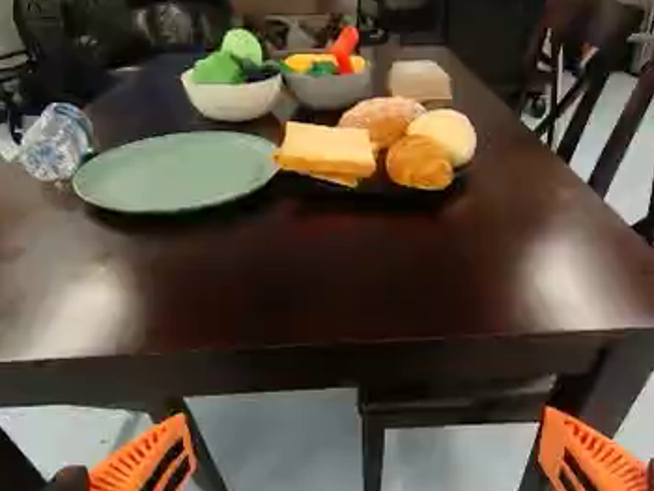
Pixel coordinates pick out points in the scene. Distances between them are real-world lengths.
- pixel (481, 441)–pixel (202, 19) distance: 2919 millimetres
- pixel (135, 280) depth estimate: 428 millimetres
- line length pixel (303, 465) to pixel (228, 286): 744 millimetres
